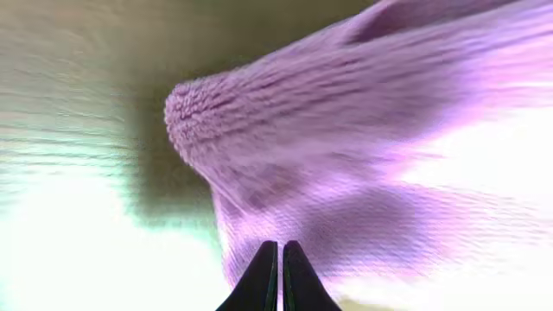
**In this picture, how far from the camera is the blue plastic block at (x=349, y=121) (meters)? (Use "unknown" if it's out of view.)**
unknown

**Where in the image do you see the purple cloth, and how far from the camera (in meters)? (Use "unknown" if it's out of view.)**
(x=363, y=173), 0.118 metres

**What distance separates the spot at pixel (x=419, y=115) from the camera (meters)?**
I'd estimate 0.109 metres.

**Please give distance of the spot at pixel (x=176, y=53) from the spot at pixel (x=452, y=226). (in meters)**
Around 0.133 metres, point to point.

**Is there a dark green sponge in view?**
No

